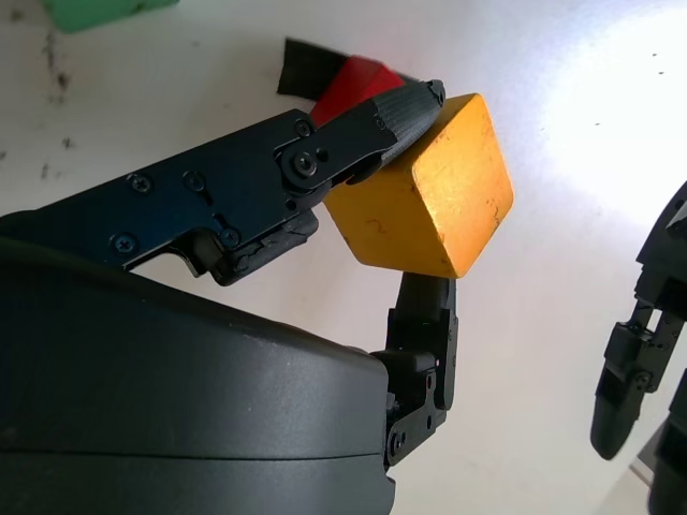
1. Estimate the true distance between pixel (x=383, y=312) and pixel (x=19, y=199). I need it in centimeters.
Roughly 25.2 centimeters.
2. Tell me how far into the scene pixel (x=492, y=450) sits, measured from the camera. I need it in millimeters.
That's 508 millimeters.
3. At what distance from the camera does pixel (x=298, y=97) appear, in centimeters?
About 24.3 centimeters.
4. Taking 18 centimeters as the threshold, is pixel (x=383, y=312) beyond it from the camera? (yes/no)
yes
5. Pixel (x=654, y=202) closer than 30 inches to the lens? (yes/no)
yes
